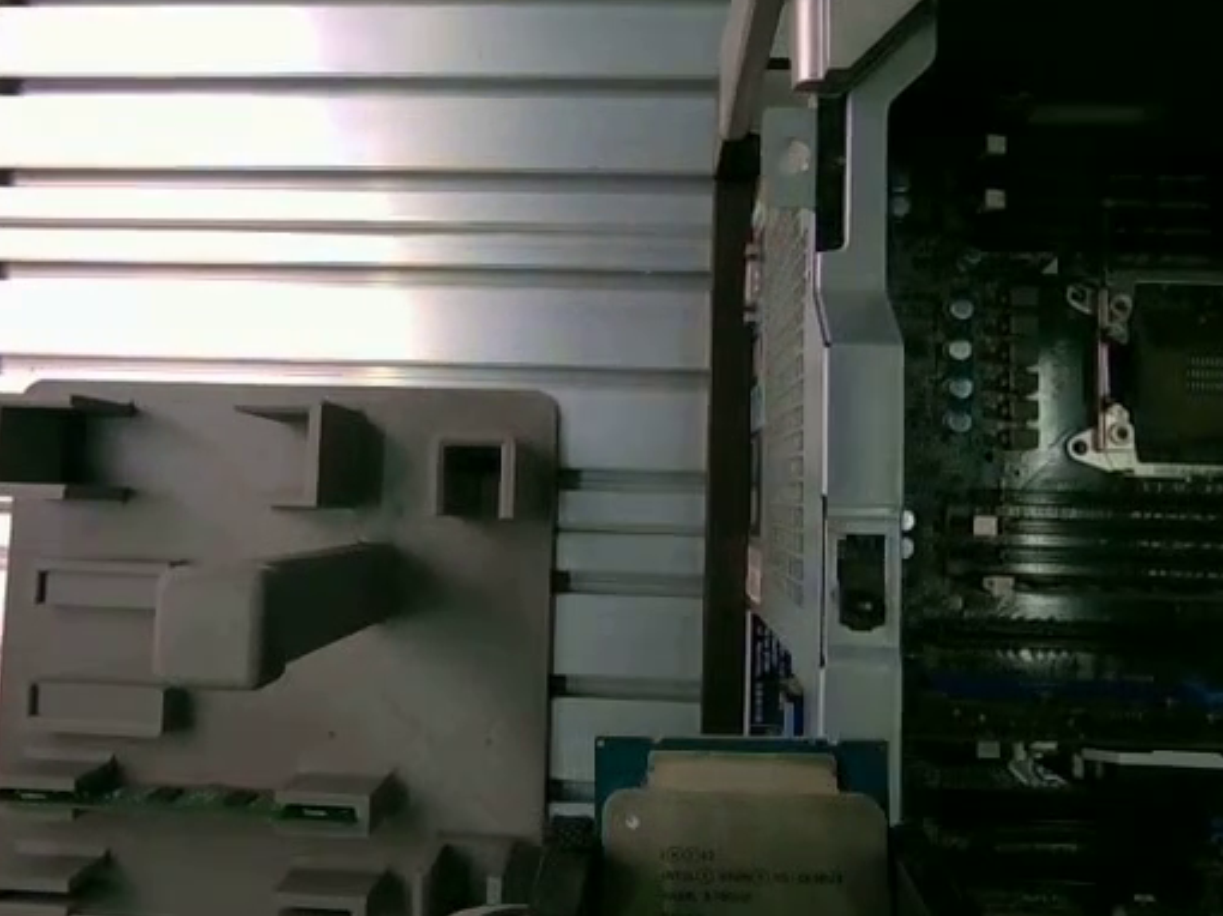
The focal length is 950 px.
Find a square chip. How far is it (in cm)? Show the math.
Pixel: (1212, 392)
Edge pixels: (1207, 463), (1212, 285)
Size in pixels = sqrt((1212 - 1207)^2 + (463 - 285)^2) = 178 px
Real size: about 6.4 cm
Depth = focal length * real size / size in pixels = 950 * 6.4 / 178 = 34.2 cm
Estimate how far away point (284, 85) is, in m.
0.389
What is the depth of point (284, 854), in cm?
35.7
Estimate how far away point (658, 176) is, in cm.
37.6
